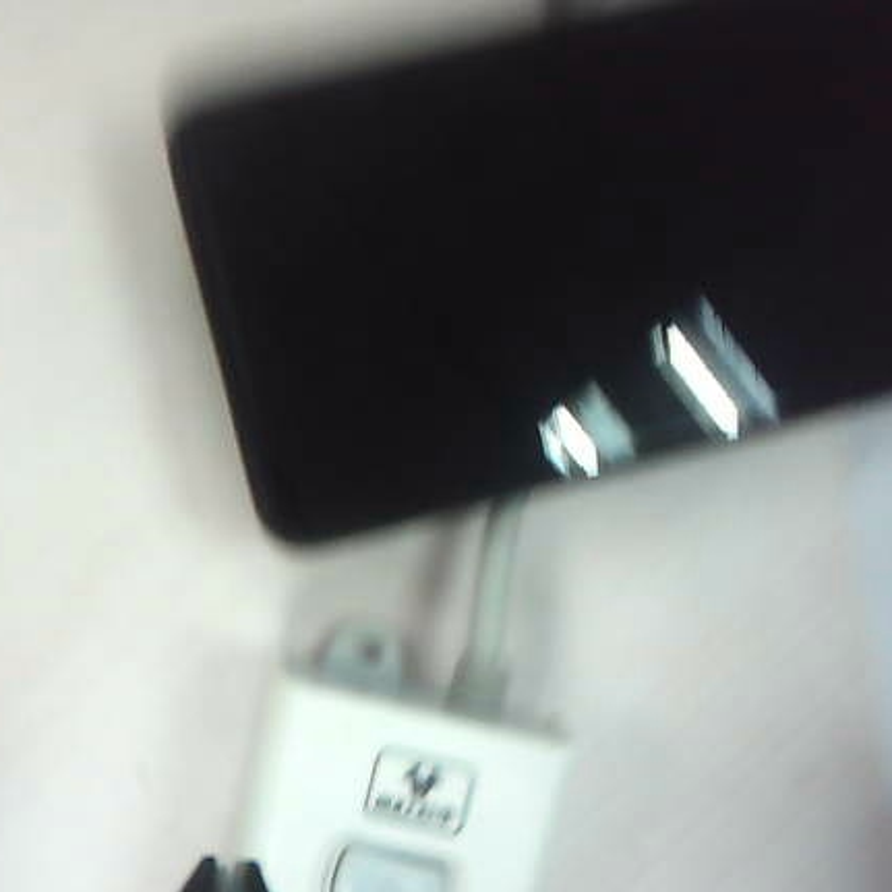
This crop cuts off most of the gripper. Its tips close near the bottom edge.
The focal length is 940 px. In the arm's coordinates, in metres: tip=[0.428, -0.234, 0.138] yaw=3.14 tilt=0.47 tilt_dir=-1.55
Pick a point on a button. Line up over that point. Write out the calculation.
Button: at (381, 888)
Where the gripper would land: (272, 697)
Offset right in the image ≈ 0.020 m
Offset up in the image ≈ -0.034 m
Image right, in the arm's axes = (cos(yaw), sin(yaw)) = (cos(3.14), sin(3.14)) = (-1.000, 0.002)
Image up, in the arm's axes = (-sin(yaw), cos(yaw)) = (-0.002, -1.000)
Move = offset right × image right + offset up × image up = 0.020 × (-1.000, 0.002) + (-0.034) × (-0.002, -1.000) = (-0.020, 0.034) m
New position = tip + move = (0.428, -0.234) + (-0.020, 0.034) = (0.408, -0.200) m
Distance to move = √((-0.020)² + 0.034²) = 0.039 m
Lined up before moving (within 0.02 m)? 0.039 ≥ 0.02, so no
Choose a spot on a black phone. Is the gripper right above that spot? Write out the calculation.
Black phone: at (460, 239)
Where the gripper would land: (272, 697)
Offset right in the image ≈ 0.031 m
Offset up in the image ≈ 0.083 m
Image right, in the arm's axes = (cos(yaw), sin(yaw)) = (cos(3.14), sin(3.14)) = (-1.000, 0.002)
Image up, in the arm's axes = (-sin(yaw), cos(yaw)) = (-0.002, -1.000)
Move = offset right × image right + offset up × image up = 0.031 × (-1.000, 0.002) + 0.083 × (-0.002, -1.000) = (-0.031, -0.083) m
New position = tip + move = (0.428, -0.234) + (-0.031, -0.083) = (0.397, -0.317) m
Distance to move = √((-0.031)² + (-0.083)²) = 0.089 m
Lined up (within 0.02 m)? 0.089 ≥ 0.02, so no
